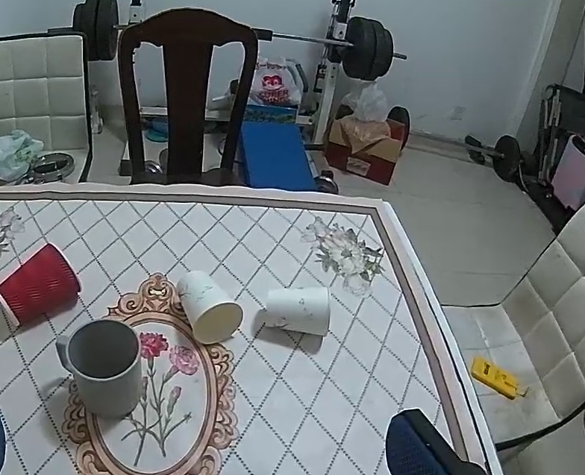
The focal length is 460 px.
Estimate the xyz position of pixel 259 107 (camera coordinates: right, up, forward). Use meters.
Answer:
(-0.147, 0.649, 2.232)

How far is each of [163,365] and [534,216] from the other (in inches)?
109.72

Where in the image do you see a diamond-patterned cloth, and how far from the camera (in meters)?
(273, 446), 0.523 meters

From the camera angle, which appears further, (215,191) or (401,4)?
(401,4)

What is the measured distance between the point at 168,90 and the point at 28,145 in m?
0.51

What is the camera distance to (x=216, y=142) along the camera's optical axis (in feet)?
7.90

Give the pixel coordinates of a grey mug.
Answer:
(105, 369)

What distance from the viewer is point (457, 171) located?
2887 mm

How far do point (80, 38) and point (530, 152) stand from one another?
3.06 meters

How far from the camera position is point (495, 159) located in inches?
119.88

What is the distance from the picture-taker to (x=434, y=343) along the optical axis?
707 millimetres

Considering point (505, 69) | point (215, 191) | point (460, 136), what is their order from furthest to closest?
point (460, 136) > point (505, 69) > point (215, 191)

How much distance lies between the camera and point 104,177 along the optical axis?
2.04m

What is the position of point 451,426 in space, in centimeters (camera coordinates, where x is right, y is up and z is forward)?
(24.0, -25.9, 59.6)

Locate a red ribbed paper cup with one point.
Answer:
(39,285)

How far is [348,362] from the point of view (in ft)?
2.12

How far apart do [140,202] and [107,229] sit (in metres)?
0.10

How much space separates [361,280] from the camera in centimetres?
78.4

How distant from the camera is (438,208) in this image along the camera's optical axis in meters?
2.46

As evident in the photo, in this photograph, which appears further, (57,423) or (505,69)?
(505,69)

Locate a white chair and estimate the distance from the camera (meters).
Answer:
[579, 312], 1.008 meters
